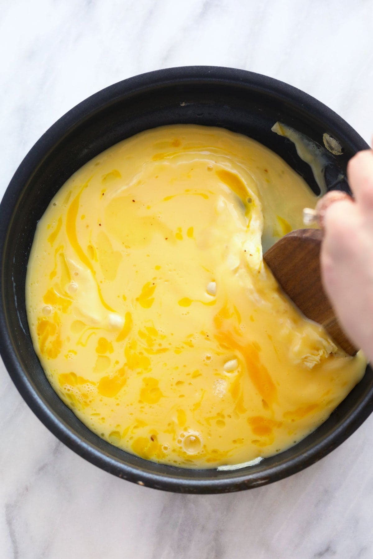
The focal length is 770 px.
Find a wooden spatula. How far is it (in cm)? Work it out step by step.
Pixel: (306, 279)
Edges: (284, 236), (349, 354)
Size in pixels = sqrt((349 - 284)^2 + (354 - 236)^2) = 135 px
Actual size ≈ 7.5 cm
Distance from the camera = focal length * actual size / size in pixels = 770 * 7.5 / 135 = 42.8 cm
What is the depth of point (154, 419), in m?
0.452
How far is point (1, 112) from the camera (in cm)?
48.2
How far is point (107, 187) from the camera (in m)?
0.467
